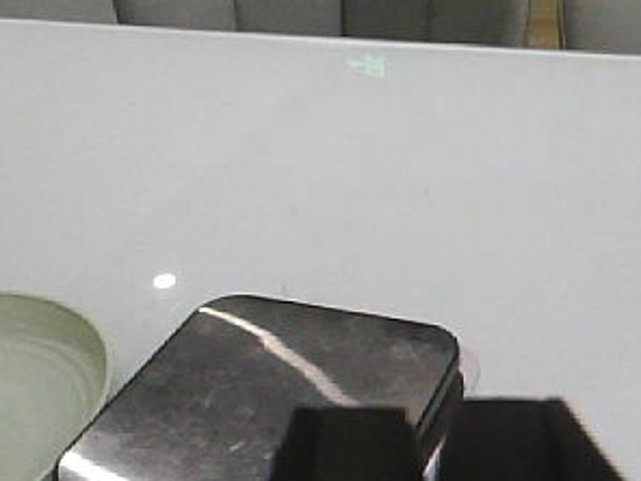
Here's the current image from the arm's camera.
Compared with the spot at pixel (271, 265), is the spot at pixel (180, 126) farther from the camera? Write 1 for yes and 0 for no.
1
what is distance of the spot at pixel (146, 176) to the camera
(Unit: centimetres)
76.1 centimetres.
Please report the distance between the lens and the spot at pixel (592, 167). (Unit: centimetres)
70.0 centimetres.
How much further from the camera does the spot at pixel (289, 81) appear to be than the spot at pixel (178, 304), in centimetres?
28.2 centimetres.
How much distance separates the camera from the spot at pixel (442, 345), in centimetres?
48.4 centimetres.
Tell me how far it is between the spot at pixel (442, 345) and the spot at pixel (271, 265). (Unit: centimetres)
17.9 centimetres.
